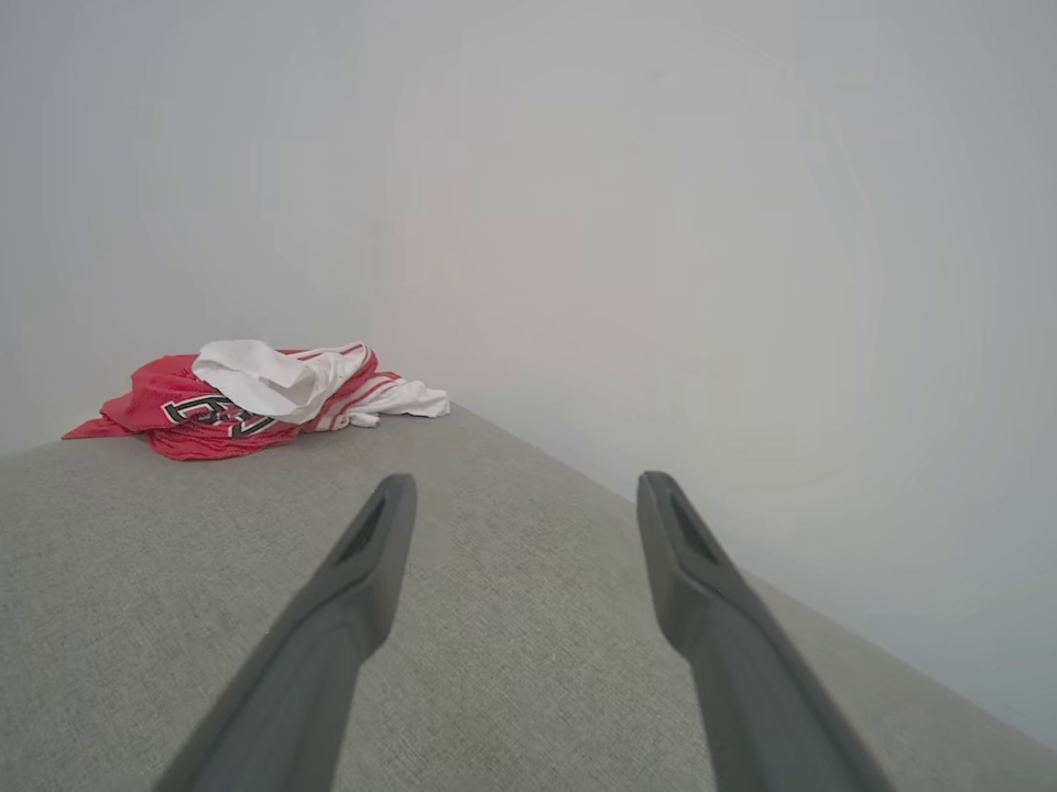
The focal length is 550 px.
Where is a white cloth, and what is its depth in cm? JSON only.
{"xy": [282, 386], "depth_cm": 43.5}
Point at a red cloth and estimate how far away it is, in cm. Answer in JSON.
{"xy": [175, 410], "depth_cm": 41.7}
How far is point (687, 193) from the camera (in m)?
0.490
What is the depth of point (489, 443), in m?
0.525
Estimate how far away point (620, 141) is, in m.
0.521
